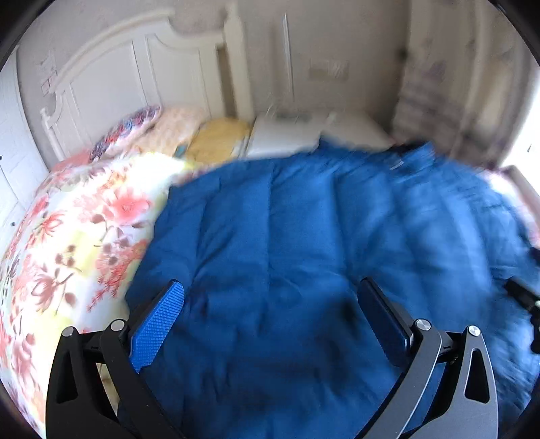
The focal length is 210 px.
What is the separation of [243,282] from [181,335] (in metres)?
0.050

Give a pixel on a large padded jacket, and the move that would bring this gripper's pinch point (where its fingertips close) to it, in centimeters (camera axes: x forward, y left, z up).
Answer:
[304,263], offset (-0.5, -2.0, 1.0)

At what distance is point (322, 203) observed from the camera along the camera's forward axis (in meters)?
0.160

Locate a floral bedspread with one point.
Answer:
(68,243)

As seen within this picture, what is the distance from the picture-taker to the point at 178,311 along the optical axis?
0.101 m

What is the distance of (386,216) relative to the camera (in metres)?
0.143

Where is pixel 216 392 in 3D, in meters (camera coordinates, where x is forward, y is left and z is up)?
(0.084, 0.030, -0.092)

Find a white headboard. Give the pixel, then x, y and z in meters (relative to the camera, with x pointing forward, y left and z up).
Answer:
(128,78), at (0.657, 0.710, 0.723)

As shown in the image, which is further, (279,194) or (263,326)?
(279,194)

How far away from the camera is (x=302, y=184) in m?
0.175

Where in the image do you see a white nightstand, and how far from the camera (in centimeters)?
(287,135), 70.8 centimeters

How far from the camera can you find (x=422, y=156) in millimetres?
240

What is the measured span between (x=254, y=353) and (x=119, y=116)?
4.141 ft

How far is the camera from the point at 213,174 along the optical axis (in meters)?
0.201

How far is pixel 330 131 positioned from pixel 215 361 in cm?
79.0

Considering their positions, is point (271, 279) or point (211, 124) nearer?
point (271, 279)

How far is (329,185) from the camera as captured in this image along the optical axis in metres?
0.175

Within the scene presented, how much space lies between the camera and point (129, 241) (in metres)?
0.211

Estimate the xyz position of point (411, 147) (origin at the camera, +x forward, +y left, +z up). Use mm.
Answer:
(264, -226, 124)

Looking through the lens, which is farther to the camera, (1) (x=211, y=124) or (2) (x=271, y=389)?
(1) (x=211, y=124)

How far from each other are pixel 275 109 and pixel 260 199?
872 mm
